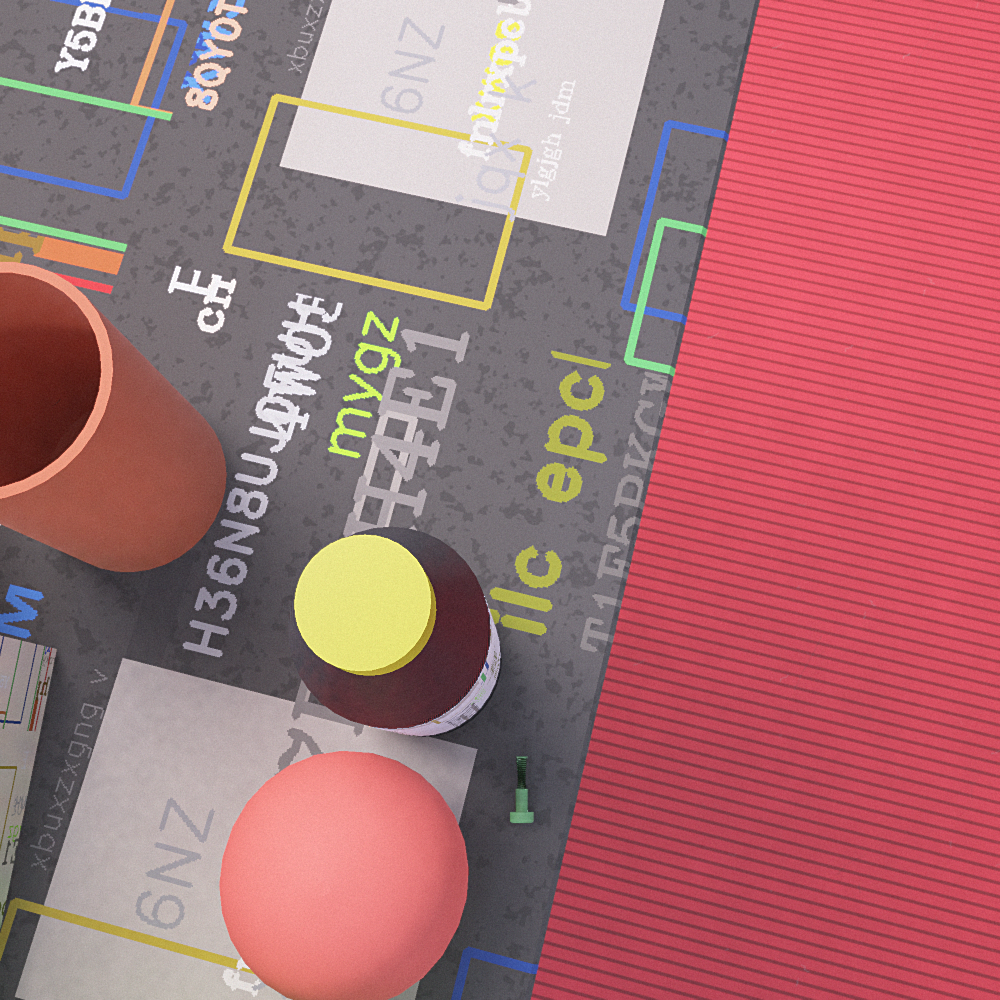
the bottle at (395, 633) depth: 25 centimetres
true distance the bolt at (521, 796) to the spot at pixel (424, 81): 26 centimetres
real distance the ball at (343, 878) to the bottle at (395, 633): 9 centimetres
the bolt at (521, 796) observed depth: 37 centimetres
